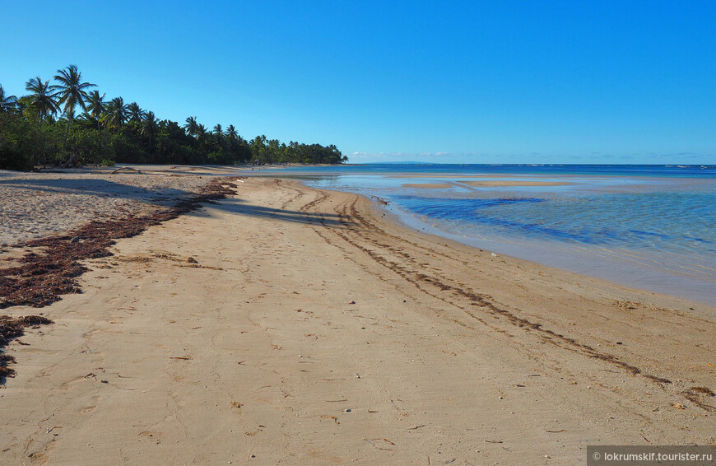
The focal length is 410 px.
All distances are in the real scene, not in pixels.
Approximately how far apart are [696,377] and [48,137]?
43.4 metres

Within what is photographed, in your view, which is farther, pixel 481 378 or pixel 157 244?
pixel 157 244

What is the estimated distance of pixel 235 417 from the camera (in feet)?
9.90

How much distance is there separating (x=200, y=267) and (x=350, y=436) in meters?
5.38

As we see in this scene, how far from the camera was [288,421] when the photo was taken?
302cm

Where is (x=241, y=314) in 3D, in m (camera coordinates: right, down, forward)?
(-1.50, 1.04, 5.27)

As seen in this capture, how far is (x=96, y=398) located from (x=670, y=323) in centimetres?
713

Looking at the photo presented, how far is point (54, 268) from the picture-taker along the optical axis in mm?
6211

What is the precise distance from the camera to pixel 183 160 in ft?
259

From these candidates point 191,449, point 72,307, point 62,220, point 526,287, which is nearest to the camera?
point 191,449

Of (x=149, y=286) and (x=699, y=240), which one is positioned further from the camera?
(x=699, y=240)

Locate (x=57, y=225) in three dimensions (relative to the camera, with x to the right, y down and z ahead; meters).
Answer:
(-7.24, -0.19, 9.85)

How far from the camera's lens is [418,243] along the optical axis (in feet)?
41.7

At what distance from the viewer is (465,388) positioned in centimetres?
369

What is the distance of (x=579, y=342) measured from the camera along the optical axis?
503cm

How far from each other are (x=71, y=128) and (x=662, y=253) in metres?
59.3

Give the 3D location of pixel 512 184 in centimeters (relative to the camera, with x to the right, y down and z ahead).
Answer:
(1854, -588, 4922)

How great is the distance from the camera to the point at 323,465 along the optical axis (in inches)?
103

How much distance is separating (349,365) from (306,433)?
3.74 feet

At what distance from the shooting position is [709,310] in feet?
22.3

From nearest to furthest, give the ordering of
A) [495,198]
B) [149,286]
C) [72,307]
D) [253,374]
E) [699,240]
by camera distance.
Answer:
[253,374]
[72,307]
[149,286]
[699,240]
[495,198]

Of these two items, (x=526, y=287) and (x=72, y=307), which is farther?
(x=526, y=287)

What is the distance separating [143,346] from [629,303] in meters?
7.36
